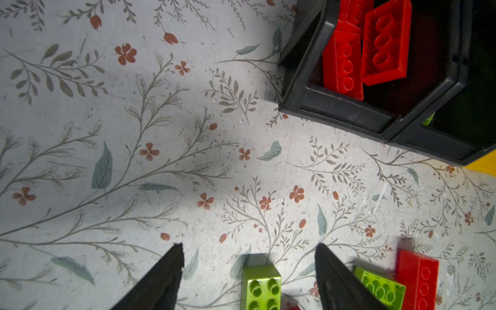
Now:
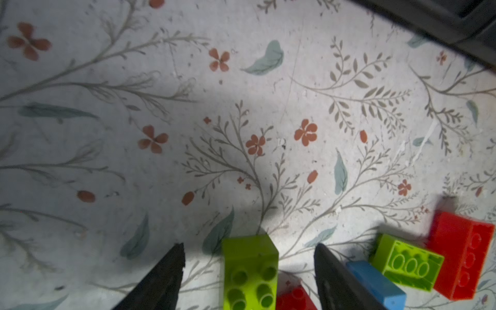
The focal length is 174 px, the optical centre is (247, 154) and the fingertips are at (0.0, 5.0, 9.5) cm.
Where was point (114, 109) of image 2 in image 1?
[186, 184]
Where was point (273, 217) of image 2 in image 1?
[276, 252]
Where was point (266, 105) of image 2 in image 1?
[271, 178]
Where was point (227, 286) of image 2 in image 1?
[248, 300]
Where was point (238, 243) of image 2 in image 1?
[253, 269]
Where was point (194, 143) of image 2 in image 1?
[228, 202]
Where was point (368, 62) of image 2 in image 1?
[334, 149]
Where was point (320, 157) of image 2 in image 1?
[307, 210]
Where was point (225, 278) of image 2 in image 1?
[244, 296]
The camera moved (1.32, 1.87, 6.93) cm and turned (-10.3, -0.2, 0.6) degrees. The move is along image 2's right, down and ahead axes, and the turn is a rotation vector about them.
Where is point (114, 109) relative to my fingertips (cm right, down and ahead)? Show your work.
In image 1: (186, 184)
Lens distortion: small
Without the rotation = (186, 184) rotated by (10.3, 0.2, -0.6) degrees = (188, 153)
Shift in x = 188 - 114 = 74 px
Pixels from centre = 188 - 247 = -59 px
Depth = (focal length * move right - pixels from centre * move ahead) / shift = (174 * 1.32 - (-59) * 6.93) / 74 = (229.68 - (-408.87)) / 74 = 638.55 / 74 = 8.6 cm
Right of the camera = (x - centre x) * depth / focal length = (114 - 247) * 8.6 / 174 = -6.6 cm
Down from the camera = (y - centre y) * depth / focal length = (109 - 154) * 8.6 / 174 = -2.2 cm
Offset = (right, down, depth) - fingertips = (-6.6, -2.2, 8.6) - (0.0, 5.0, 9.5) = (-6.6, -7.2, -0.9) cm
Would the fingertips close on that exact spot? no
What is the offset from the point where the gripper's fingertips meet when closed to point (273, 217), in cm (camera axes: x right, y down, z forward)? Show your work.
In image 1: (276, 252)
Lens distortion: small
Without the rotation = (276, 252) rotated by (10.3, 0.2, -0.6) degrees = (275, 214)
Shift in y = 214 - 217 = -3 px, too small to triangulate
Depth: about 11.8 cm
Right of the camera: about 1.7 cm
Down from the camera: about 4.0 cm
Offset = (right, down, depth) - fingertips = (1.7, 4.0, 11.8) - (0.0, 5.0, 9.5) = (1.7, -1.0, 2.3) cm
Would the fingertips close on that exact spot? no
